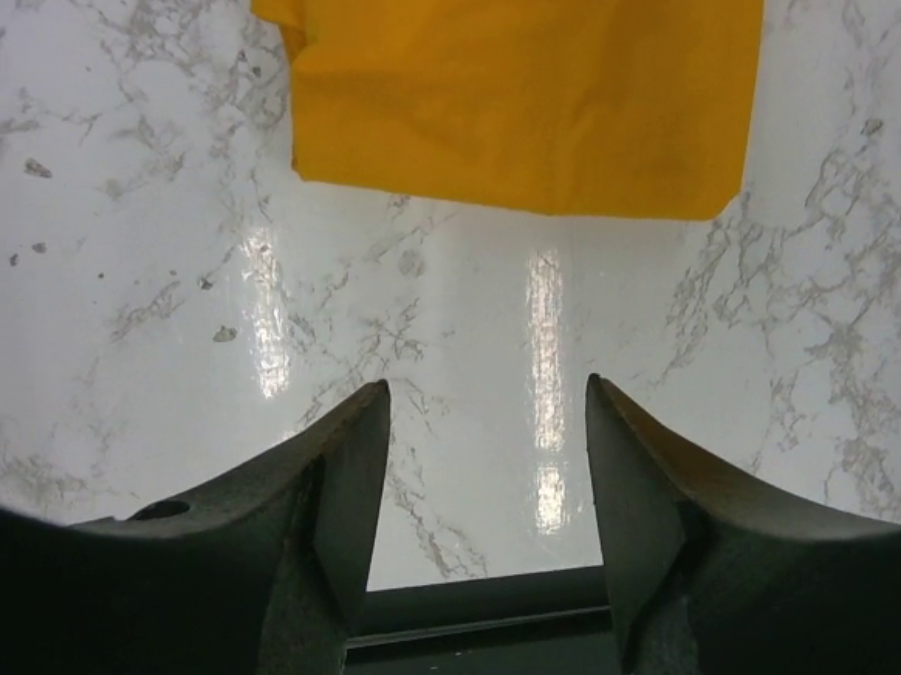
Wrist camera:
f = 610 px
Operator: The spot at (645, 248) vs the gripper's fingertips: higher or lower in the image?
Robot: Higher
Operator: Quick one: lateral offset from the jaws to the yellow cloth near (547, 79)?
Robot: Right: 2.5 centimetres
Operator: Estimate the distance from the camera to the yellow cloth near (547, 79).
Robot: About 25.6 centimetres
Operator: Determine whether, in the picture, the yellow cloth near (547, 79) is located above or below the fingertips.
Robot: Above
